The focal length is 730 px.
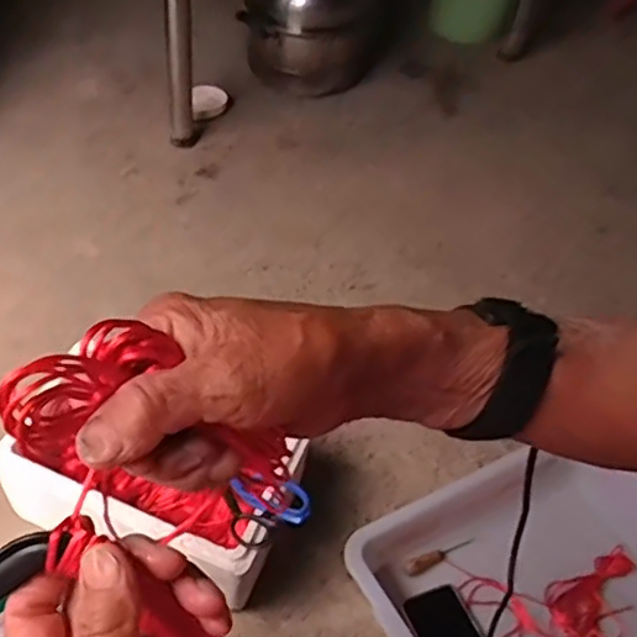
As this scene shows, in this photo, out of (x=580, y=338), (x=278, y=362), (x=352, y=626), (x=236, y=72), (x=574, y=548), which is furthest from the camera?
(x=236, y=72)

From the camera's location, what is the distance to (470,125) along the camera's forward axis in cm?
172.9

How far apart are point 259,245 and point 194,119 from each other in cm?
32.6

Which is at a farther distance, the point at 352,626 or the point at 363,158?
the point at 363,158

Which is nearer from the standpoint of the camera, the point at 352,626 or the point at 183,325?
the point at 183,325

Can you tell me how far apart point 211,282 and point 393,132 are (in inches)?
25.20

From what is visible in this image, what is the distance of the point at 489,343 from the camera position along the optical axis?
314 mm

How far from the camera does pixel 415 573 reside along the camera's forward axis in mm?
923

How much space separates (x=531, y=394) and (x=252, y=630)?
2.227 feet

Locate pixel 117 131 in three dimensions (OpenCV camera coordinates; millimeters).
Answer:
(-409, -373, 1481)

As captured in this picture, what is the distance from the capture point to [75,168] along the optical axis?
143.9cm

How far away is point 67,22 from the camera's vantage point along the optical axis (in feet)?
6.689

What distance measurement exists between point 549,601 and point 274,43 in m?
1.221

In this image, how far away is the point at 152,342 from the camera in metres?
0.267

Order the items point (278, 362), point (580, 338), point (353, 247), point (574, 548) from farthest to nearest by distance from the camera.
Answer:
point (353, 247), point (574, 548), point (580, 338), point (278, 362)

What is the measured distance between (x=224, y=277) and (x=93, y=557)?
114.7 cm

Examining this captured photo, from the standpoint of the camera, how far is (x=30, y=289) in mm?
1274

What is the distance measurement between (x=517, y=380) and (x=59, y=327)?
3.291 ft

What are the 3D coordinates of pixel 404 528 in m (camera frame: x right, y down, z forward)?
(0.111, 0.280, 0.960)

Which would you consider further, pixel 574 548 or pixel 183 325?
pixel 574 548

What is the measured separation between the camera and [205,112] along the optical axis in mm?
1566

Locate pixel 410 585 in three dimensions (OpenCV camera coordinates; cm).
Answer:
(11.6, 34.6, 93.0)

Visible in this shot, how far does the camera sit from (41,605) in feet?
0.826
